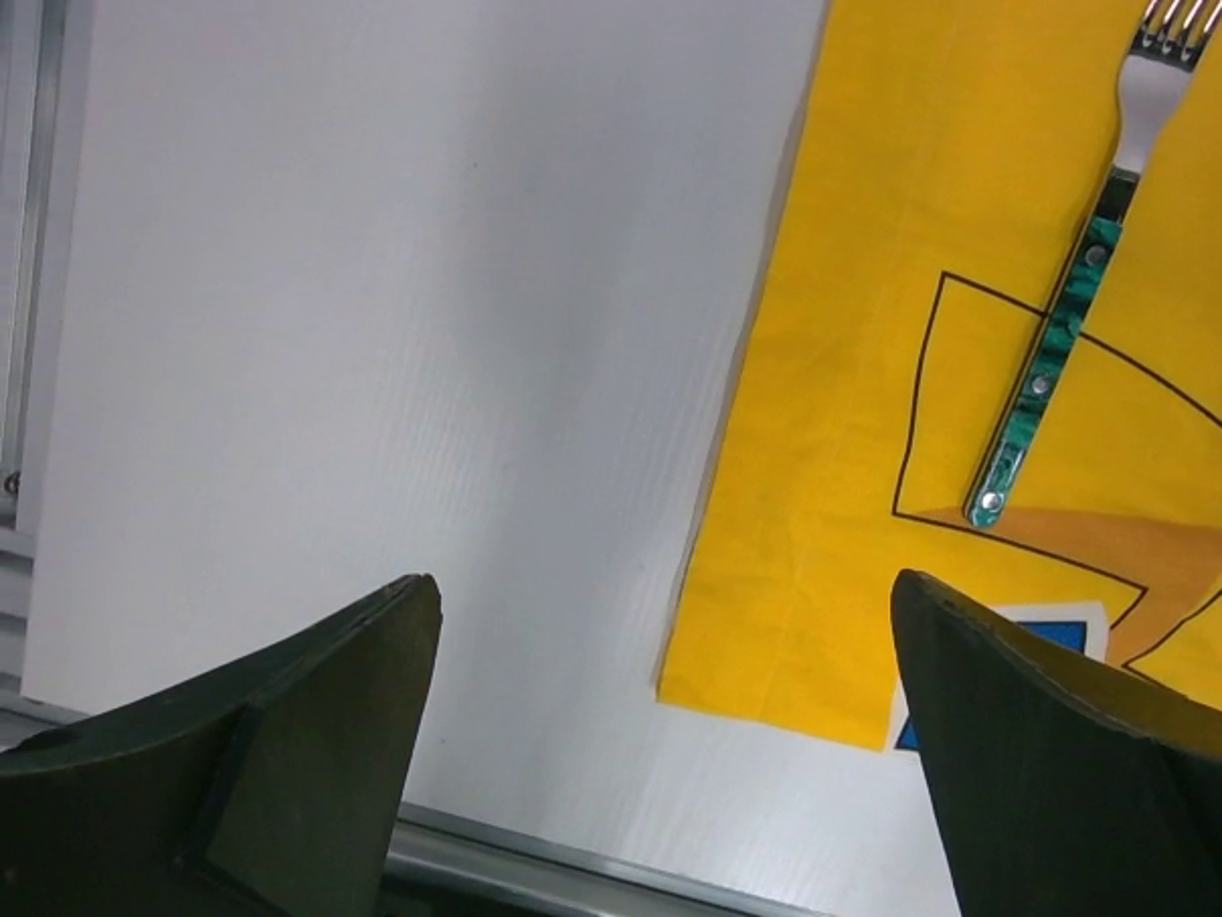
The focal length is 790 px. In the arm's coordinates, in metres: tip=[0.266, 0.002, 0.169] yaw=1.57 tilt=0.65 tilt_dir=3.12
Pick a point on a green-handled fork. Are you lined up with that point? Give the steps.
Green-handled fork: at (1170, 39)
Spot straight below the gripper: (664, 447)
Error right in the image ≈ 0.169 m
Error up in the image ≈ 0.137 m
Image right, in the arm's axes = (cos(yaw), sin(yaw)) = (cos(1.57), sin(1.57)) = (0.001, 1.000)
Image up, in the arm's axes = (-sin(yaw), cos(yaw)) = (-1.000, 0.001)
Move = error right · image right + error up · image up = 0.169 · (0.001, 1.000) + 0.137 · (-1.000, 0.001) = (-0.137, 0.169) m
New position = tip + move = (0.266, 0.002) + (-0.137, 0.169) = (0.129, 0.171) m
Length of the move = √((-0.137)² + 0.169²) = 0.218 m
Lined up (within 0.02 m)? 0.218 ≥ 0.02, so no
